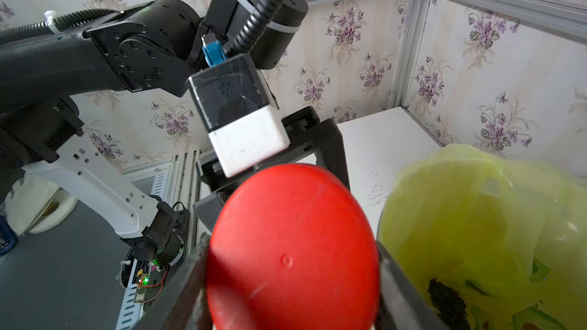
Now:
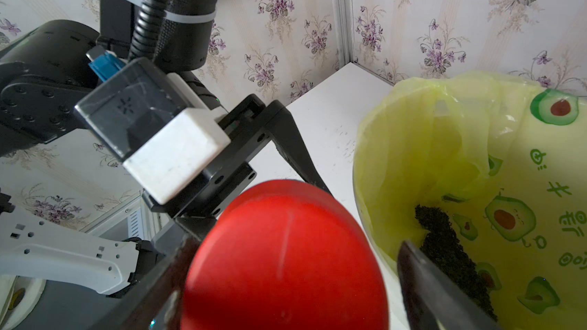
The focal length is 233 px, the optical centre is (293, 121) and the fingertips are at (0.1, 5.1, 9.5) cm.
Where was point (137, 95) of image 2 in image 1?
[235, 82]
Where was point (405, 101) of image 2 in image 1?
[454, 166]
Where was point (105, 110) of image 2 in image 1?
[209, 87]
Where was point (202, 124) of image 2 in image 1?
[276, 122]
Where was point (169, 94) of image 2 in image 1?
[259, 89]
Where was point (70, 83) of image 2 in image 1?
[169, 50]
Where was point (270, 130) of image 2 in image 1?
[318, 144]
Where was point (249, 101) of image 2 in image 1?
[306, 112]
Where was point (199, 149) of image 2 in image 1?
[269, 142]
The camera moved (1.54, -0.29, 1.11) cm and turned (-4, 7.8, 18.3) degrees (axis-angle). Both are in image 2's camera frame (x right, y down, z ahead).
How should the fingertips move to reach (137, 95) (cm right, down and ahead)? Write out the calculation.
Same point in image 1: (235, 82)
Lens distortion: small
With the camera's turn undone = (235, 82) rotated by (4, -7.8, -18.3) degrees = (187, 90)
Shift in x = 187 - 137 = 50 px
Pixels from centre = 187 - 293 = -106 px
Depth = (focal length * move right - pixels from centre * move ahead) / shift = (233 * 1.54 - (-106) * 1.11) / 50 = (358.82 - (-117.66)) / 50 = 476.48 / 50 = 9.5 cm
Right of the camera = (x - centre x) * depth / focal length = (137 - 293) * 9.5 / 233 = -6.4 cm
Down from the camera = (y - centre y) * depth / focal length = (95 - 121) * 9.5 / 233 = -1.1 cm
From the fingertips = (right, down, depth) - fingertips = (-6.4, -1.1, 9.5) - (0.1, 5.1, 9.5) = (-6.5, -6.2, 0.0) cm
Between the fingers? no
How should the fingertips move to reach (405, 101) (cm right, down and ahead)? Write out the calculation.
Same point in image 1: (454, 166)
Lens distortion: small
With the camera's turn undone = (454, 166) rotated by (4, -7.8, -18.3) degrees = (414, 103)
Shift in x = 414 - 405 = 9 px, too small to triangulate
Depth by eye ~ 29.9 cm
Right of the camera ~ 14.4 cm
Down from the camera ~ -2.4 cm
From the fingertips = (right, down, depth) - fingertips = (14.4, -2.4, 29.9) - (0.1, 5.1, 9.5) = (14.3, -7.5, 20.4) cm
Between the fingers? no
